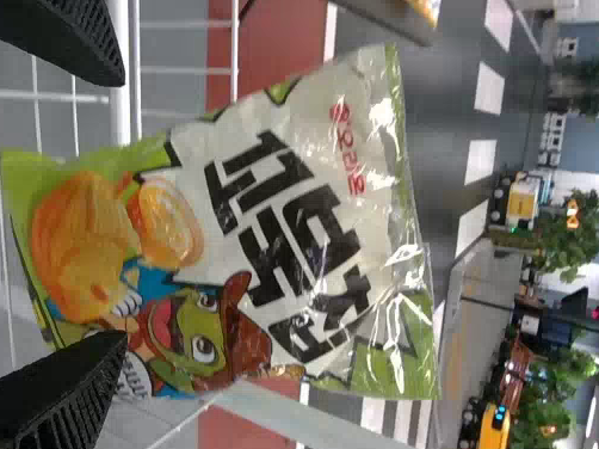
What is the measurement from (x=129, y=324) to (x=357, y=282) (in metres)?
0.12

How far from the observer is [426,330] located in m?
0.23

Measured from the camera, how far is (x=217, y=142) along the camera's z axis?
22.4 centimetres

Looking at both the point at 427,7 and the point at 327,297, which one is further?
the point at 427,7

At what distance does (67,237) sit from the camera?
240 mm

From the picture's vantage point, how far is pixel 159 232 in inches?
8.90

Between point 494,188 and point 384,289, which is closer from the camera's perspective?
point 384,289

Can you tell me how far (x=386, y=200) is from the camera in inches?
8.58

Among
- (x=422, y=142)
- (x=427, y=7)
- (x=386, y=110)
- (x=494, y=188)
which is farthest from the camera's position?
(x=494, y=188)

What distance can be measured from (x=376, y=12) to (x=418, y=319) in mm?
971

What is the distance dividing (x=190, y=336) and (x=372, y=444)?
0.459 ft

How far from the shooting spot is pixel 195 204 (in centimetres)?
22.3

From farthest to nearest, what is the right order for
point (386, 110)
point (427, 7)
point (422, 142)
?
point (422, 142) > point (427, 7) > point (386, 110)

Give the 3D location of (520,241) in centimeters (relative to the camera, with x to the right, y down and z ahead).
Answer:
(336.0, 26.4, 703.2)

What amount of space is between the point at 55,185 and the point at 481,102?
5.87 m

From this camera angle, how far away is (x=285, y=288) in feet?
0.70

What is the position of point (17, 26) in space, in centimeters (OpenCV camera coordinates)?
(-7.5, -5.3, 12.4)

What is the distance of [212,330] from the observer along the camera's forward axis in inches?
8.88

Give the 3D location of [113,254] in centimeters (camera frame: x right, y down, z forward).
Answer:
(-9.1, 1.5, 23.5)

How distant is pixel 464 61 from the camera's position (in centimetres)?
463.7

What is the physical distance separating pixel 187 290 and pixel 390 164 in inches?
4.46

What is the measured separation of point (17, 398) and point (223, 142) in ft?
0.45

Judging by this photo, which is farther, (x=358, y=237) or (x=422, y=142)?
(x=422, y=142)
